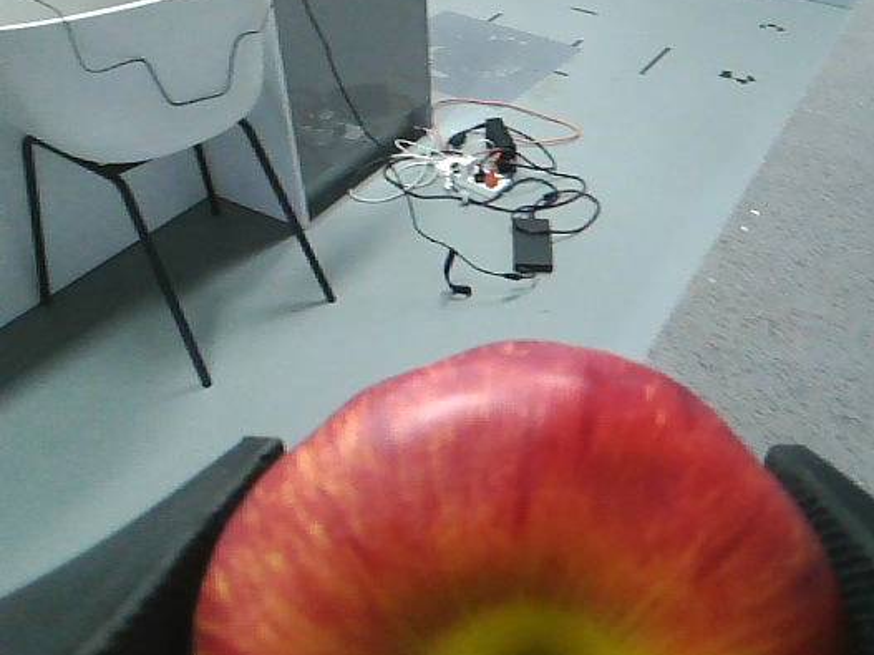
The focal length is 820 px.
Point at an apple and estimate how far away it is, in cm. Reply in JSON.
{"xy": [524, 529], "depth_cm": 8.5}
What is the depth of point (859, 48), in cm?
107.4
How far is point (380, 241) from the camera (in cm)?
213.7
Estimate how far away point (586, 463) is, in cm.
8.8
